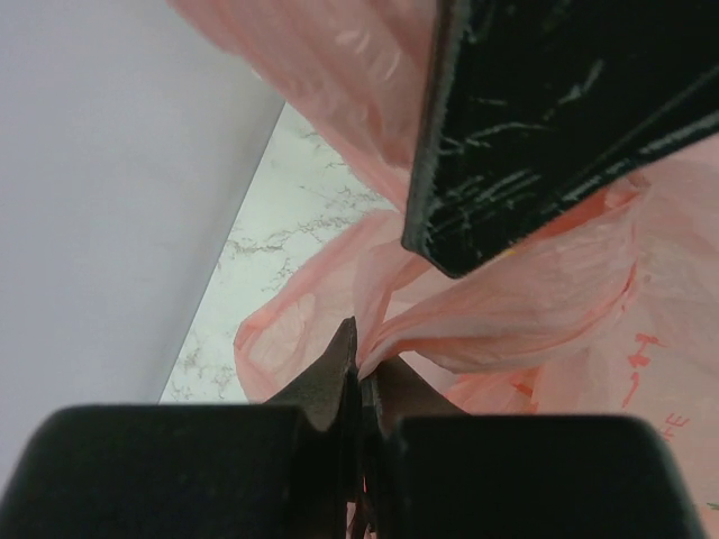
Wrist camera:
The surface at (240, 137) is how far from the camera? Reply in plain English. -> 561 millimeters or so.
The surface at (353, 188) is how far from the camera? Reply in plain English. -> 475 millimeters or so.
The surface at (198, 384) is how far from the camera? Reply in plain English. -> 558 millimeters or so.
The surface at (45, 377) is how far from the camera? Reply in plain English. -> 492 millimeters or so.
